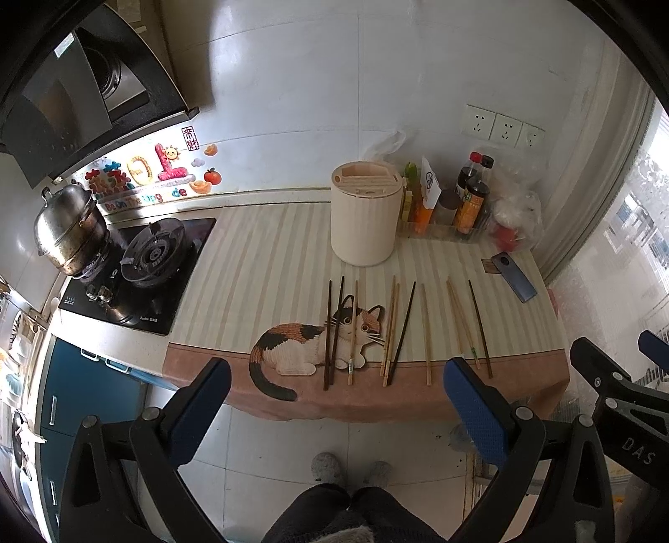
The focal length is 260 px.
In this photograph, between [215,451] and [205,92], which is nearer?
[205,92]

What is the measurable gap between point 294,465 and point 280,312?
88.3cm

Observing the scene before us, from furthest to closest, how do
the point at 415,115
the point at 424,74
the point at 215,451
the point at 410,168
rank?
1. the point at 215,451
2. the point at 410,168
3. the point at 415,115
4. the point at 424,74

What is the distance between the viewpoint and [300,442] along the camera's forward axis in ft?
3.314

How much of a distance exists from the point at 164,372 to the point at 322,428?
0.827 metres

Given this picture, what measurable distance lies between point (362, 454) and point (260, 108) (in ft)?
4.310

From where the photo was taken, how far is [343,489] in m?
0.801

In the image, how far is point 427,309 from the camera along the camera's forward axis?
539 millimetres

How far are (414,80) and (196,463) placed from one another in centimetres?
166.3

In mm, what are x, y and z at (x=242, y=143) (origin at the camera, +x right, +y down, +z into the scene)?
(-245, -353, 539)

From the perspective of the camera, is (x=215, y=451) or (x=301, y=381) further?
(x=215, y=451)

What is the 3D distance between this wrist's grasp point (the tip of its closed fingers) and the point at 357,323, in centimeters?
38.9

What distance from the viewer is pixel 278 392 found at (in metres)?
0.436

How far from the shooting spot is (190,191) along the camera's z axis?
653mm

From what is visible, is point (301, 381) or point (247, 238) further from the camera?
point (247, 238)

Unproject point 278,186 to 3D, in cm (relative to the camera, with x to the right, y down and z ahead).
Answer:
(-16.9, -27.1, 65.5)

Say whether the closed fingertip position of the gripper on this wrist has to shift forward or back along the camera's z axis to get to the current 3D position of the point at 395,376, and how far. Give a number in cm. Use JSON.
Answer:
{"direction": "forward", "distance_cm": 33.5}

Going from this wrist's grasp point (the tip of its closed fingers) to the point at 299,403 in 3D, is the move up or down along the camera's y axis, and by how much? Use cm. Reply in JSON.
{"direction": "down", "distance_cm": 18.2}

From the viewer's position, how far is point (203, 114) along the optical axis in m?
0.457

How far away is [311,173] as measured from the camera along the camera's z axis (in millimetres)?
624

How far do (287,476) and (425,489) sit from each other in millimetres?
639

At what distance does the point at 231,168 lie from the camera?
59.9 cm

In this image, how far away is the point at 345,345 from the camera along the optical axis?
0.491 meters

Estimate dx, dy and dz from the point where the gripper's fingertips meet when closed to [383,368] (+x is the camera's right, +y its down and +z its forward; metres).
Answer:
(0.082, 0.126, 0.341)

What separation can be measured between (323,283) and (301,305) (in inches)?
2.67

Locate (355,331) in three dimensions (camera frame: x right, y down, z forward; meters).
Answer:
(0.030, 0.092, 0.507)

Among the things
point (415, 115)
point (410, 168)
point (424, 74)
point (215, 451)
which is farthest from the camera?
point (215, 451)
